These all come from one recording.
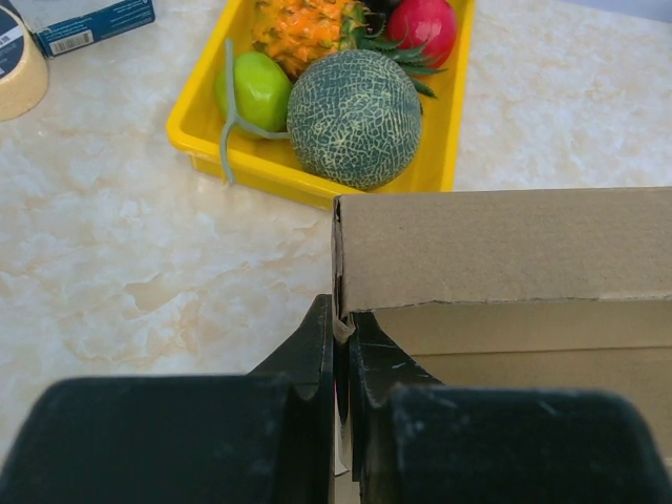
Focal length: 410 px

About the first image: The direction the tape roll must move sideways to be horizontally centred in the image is right.
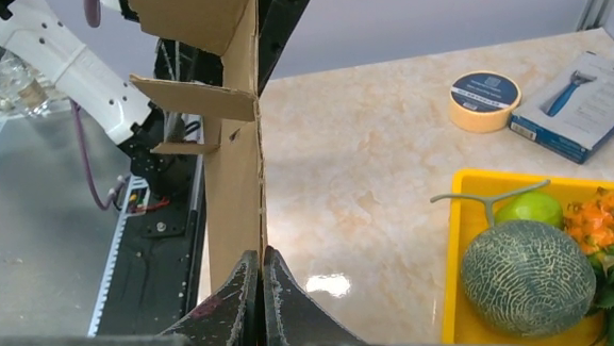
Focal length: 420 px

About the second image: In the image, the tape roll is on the right.
